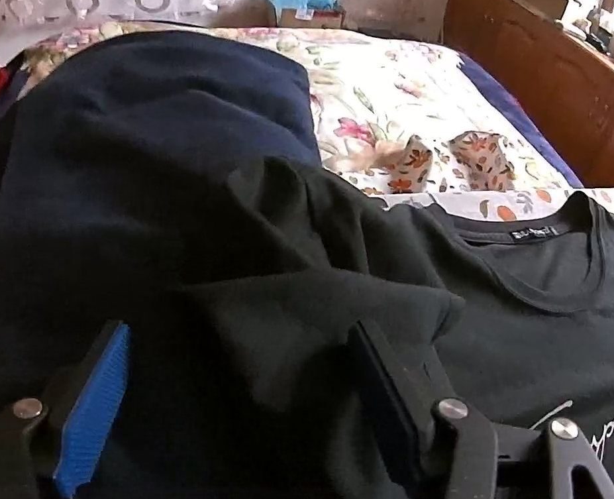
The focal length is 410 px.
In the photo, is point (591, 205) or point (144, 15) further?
point (144, 15)

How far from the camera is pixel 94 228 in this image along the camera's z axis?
0.13 metres

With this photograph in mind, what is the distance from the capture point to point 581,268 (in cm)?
28.9

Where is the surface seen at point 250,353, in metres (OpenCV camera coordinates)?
(-0.014, 0.027, 0.103)

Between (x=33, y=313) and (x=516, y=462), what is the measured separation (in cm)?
14.3

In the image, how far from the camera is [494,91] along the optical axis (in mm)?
1141

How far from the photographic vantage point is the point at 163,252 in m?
0.13

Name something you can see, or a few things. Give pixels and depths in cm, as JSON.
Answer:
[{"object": "T-shirt", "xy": [548, 313], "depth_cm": 24.8}, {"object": "navy garment", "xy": [131, 154], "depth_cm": 14.8}]

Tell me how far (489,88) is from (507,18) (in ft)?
2.49

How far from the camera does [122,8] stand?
1422 millimetres

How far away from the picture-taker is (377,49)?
1159mm

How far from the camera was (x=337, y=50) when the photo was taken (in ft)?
3.59

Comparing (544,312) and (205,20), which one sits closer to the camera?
(544,312)

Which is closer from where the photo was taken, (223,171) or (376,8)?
(223,171)

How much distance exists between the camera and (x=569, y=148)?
1398mm

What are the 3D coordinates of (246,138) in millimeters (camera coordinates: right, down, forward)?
(-23, -44, 159)

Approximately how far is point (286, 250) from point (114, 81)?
4.97 inches

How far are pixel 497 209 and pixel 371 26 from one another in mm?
1867
